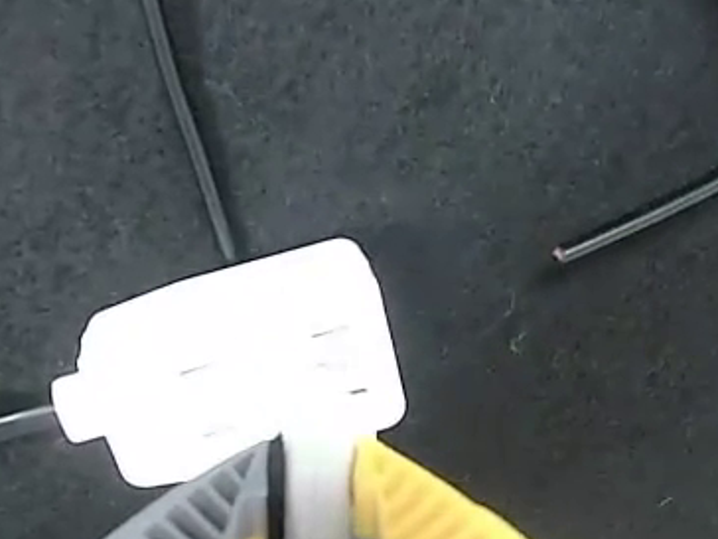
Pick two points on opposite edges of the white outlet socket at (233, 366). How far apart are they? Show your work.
True size ≈ 6.0 cm
Edge pixels: (56, 414), (387, 325)
Size in the image = √((387 − 56)² + (414 − 325)²) = 343 px
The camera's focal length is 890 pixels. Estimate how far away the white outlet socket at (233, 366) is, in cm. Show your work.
Distance from the camera = focal length × true size ÷ size in the image = 890 × 6.0 ÷ 343 = 15.6 cm
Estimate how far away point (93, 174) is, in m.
0.15
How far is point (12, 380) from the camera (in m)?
0.16
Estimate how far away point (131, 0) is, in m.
0.15
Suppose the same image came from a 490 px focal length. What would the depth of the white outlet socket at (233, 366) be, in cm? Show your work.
Distance from the camera = focal length × true size ÷ size in the image = 490 × 6.0 ÷ 343 = 8.6 cm
